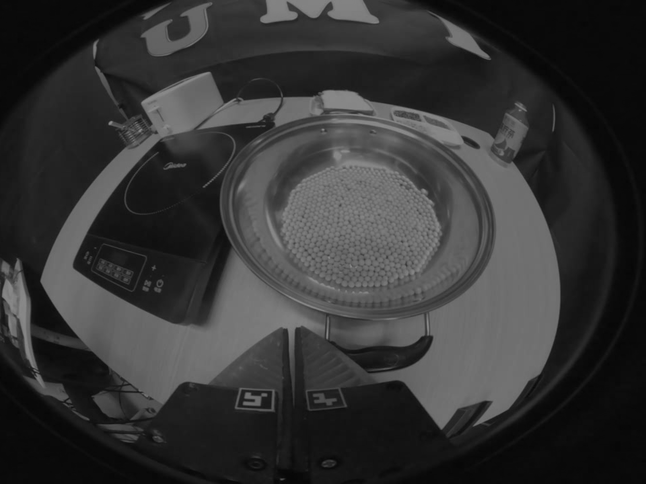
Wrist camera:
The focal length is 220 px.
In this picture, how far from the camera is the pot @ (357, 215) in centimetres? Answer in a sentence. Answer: From the viewpoint of this photo, the pot @ (357, 215) is 24.4 cm away.
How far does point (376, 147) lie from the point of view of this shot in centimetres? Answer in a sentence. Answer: Point (376, 147) lies at roughly 27.3 cm from the camera.
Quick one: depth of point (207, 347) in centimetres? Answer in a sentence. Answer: Looking through the camera, point (207, 347) is about 17.5 cm away.
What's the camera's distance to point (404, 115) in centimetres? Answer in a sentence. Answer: The estimated depth of point (404, 115) from the camera is 41.1 cm.
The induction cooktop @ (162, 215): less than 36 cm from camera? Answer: yes
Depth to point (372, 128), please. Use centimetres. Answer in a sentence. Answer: From the look of it, point (372, 128) is 25.7 cm from the camera.
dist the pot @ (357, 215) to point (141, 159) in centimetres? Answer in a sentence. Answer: The vector from the pot @ (357, 215) to point (141, 159) has a length of 39.4 cm.
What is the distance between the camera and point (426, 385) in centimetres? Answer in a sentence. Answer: Along the camera's viewing axis, point (426, 385) is 15.4 cm out.
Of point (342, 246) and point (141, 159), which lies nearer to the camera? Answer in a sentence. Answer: Checking point (342, 246) against point (141, 159), the one with less depth is point (342, 246).
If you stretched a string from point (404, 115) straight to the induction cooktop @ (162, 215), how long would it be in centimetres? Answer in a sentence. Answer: The estimated distance from the induction cooktop @ (162, 215) to point (404, 115) is 54.3 cm.
